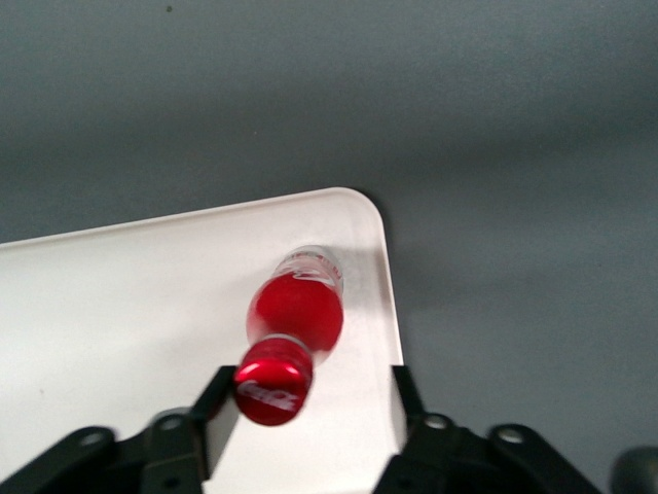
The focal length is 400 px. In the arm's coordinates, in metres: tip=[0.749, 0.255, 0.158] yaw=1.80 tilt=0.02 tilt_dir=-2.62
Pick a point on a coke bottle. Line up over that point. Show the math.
Coke bottle: pixel (295, 314)
Where the gripper would land: (309, 383)
Error right in the image ~ -0.006 m
Error up in the image ~ 0.021 m
Image right, in the arm's axes = (cos(yaw), sin(yaw)) = (cos(1.80), sin(1.80)) = (-0.227, 0.974)
Image up, in the arm's axes = (-sin(yaw), cos(yaw)) = (-0.974, -0.227)
Move = error right * image right + error up * image up = -0.006 * (-0.227, 0.974) + 0.021 * (-0.974, -0.227) = (-0.019, -0.011) m
New position = tip + move = (0.749, 0.255) + (-0.019, -0.011) = (0.730, 0.244) m
Distance to move = sqrt((-0.019)**2 + (-0.011)**2) = 0.022 m
Lined up before the move (within 0.02 m)? 0.022 >= 0.02, so no
